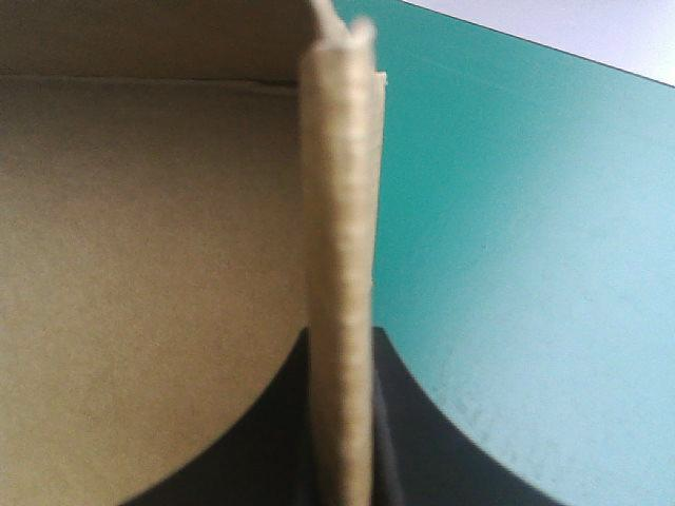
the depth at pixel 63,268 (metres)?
0.192 metres
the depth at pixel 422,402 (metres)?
0.087 metres
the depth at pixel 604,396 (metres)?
0.272 metres
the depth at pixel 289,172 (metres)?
0.190 metres
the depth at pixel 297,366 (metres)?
0.098 metres
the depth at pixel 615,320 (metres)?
0.289 metres
